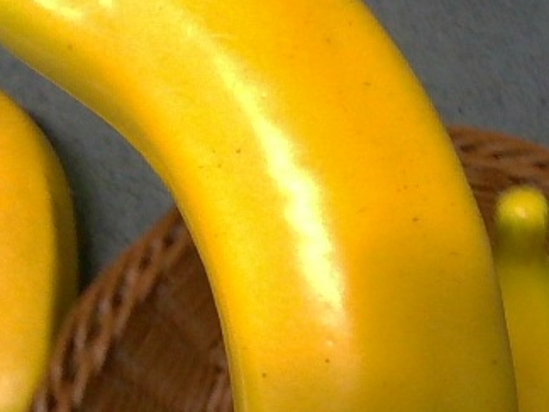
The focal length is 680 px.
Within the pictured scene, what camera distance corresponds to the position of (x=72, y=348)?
210 mm

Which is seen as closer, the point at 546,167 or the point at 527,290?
the point at 527,290

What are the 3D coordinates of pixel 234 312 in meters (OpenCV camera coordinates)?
(-0.005, 0.013, 0.079)

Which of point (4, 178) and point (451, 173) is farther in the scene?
point (4, 178)

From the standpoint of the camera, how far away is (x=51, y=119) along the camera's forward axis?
0.337 meters

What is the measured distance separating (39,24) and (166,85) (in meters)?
0.022

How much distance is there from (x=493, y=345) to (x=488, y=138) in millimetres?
192

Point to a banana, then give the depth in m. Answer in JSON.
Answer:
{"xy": [305, 236], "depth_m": 0.075}

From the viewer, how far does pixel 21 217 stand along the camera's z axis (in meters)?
0.265

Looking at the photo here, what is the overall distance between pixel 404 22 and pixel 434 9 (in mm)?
23

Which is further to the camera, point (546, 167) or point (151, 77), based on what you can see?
point (546, 167)

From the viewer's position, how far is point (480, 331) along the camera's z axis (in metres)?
0.075

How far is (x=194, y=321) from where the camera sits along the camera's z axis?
24.9cm

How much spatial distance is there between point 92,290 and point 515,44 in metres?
0.285

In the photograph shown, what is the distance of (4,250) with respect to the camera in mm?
257

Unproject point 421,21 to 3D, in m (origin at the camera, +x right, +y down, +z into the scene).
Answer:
(0.083, -0.103, 0.396)

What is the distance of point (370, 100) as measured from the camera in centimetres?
7.8

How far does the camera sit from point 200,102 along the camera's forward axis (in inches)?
3.15
